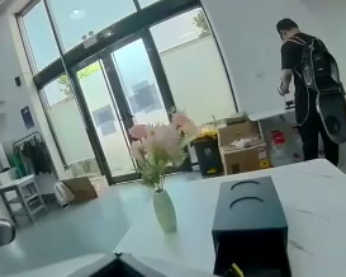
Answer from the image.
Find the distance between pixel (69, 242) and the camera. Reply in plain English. The camera is separated from pixel (69, 242) by 1.86 meters.
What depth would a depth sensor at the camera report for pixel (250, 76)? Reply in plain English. The z-distance from the camera to pixel (250, 76) is 2.64 meters.
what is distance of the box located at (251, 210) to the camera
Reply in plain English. Along the camera's viewing axis, the box located at (251, 210) is 0.42 meters out.
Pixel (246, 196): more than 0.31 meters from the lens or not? Yes
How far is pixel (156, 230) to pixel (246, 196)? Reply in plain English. The segment joining pixel (156, 230) and pixel (246, 196) has a length of 0.27 meters.
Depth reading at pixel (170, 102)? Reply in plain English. The depth of pixel (170, 102) is 3.14 meters.
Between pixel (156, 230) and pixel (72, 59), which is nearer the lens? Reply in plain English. Of pixel (156, 230) and pixel (72, 59), the one nearer the lens is pixel (156, 230).
